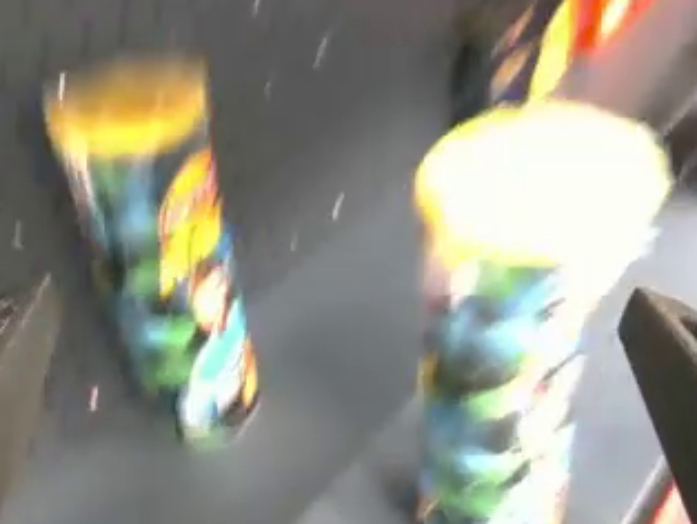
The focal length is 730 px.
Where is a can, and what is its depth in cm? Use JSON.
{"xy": [127, 109], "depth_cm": 33.6}
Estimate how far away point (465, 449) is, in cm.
30.2
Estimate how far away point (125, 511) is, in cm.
40.9
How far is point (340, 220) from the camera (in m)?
0.595
